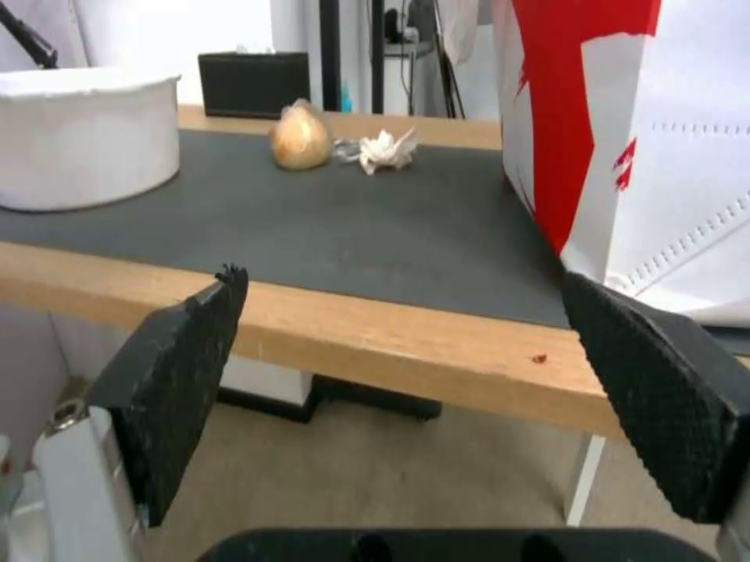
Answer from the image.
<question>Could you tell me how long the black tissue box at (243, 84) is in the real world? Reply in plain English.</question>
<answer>A ruler laid along the black tissue box at (243, 84) would read about 0.229 metres.</answer>
